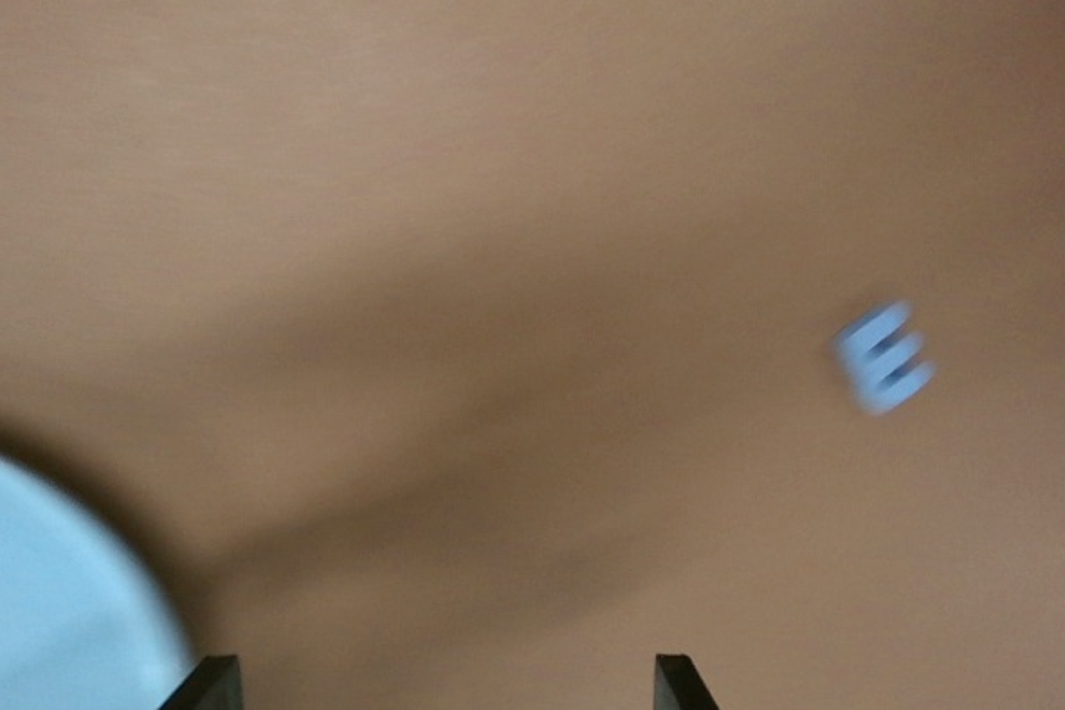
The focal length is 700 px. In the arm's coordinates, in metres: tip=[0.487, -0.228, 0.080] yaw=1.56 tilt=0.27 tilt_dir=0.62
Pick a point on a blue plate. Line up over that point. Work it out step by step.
Blue plate: pixel (20, 581)
Where the gripper would land: (423, 507)
Error right in the image ≈ -0.131 m
Error up in the image ≈ -0.008 m
Image right, in the arm's axes = (cos(yaw), sin(yaw)) = (cos(1.56), sin(1.56)) = (0.011, 1.000)
Image up, in the arm's axes = (-sin(yaw), cos(yaw)) = (-1.000, 0.011)
Move = error right × image right + error up × image up = -0.131 × (0.011, 1.000) + (-0.008) × (-1.000, 0.011) = (0.007, -0.131) m
New position = tip + move = (0.487, -0.228) + (0.007, -0.131) = (0.494, -0.359) m
Length of the move = √(0.007² + (-0.131)²) = 0.131 m
Lined up before the move (within 0.02 m)? 0.131 ≥ 0.02, so no
